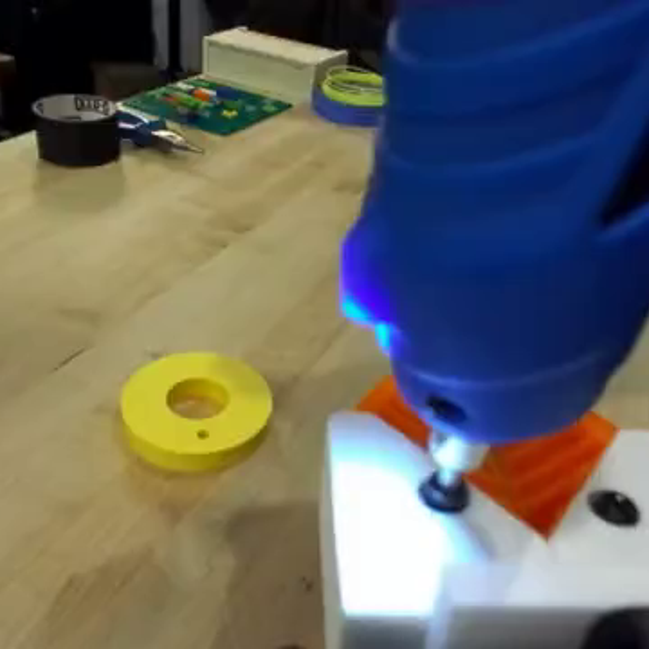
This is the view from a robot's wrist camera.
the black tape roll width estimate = 8.1 cm
